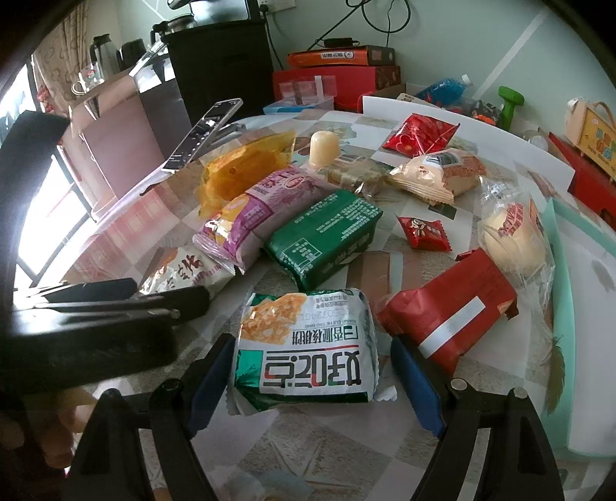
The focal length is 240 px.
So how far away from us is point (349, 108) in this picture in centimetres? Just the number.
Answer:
46
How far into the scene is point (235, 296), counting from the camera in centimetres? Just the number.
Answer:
15
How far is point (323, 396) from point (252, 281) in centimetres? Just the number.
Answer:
10
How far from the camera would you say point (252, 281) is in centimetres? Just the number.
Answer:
16
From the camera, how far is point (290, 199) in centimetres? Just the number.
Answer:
15
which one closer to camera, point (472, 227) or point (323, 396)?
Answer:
point (323, 396)
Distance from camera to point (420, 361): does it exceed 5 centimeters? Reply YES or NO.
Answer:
YES
